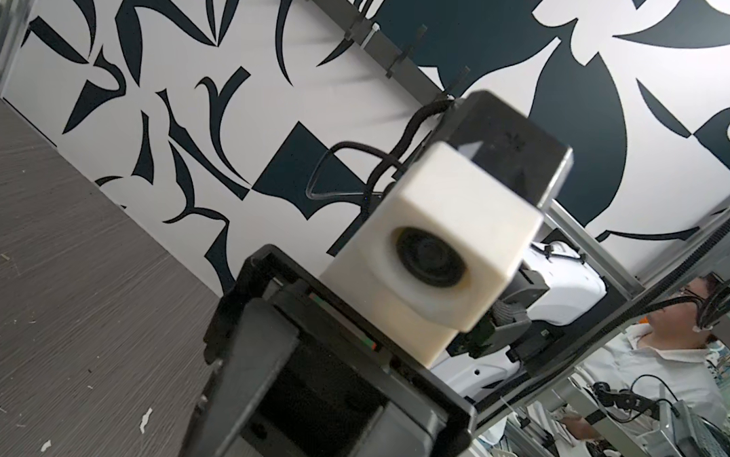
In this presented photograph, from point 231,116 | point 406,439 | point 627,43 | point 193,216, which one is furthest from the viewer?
point 193,216

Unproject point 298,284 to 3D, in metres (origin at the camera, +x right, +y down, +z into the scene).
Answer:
(-0.026, 0.020, 0.168)

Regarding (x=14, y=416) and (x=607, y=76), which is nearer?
(x=14, y=416)

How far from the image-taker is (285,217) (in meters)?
0.775

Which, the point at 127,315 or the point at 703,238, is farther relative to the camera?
the point at 703,238

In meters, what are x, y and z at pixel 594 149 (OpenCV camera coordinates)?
(0.312, -0.097, 0.706)

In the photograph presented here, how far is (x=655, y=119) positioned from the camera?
69.0 cm

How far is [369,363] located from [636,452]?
807 millimetres

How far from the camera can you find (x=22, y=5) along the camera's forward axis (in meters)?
0.714

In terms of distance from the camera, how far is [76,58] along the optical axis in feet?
2.439

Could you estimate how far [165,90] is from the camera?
2.434 ft

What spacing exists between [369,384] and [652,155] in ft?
2.242

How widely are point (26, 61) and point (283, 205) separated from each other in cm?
51.2

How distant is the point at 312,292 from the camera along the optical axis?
0.170m

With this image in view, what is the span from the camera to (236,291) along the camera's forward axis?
180 mm

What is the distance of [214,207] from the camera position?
0.784 metres

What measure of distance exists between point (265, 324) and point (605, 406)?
31.59 inches

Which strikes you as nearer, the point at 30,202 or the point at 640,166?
the point at 30,202

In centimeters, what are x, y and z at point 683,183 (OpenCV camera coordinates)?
(42.9, -5.1, 70.6)

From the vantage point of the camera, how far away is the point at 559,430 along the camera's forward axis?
136.8 centimetres

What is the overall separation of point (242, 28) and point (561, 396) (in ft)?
2.443

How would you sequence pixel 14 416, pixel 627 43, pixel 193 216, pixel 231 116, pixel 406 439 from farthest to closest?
pixel 193 216 > pixel 231 116 > pixel 627 43 > pixel 14 416 > pixel 406 439

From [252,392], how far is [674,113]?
0.729 m
